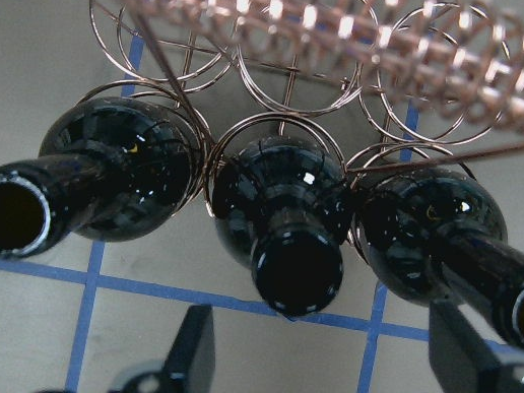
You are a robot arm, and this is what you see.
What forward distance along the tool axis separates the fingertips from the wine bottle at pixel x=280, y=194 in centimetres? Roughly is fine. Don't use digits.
five centimetres

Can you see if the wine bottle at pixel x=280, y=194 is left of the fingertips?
yes

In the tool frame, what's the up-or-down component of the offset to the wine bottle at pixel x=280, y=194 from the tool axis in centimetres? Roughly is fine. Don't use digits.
up: three centimetres

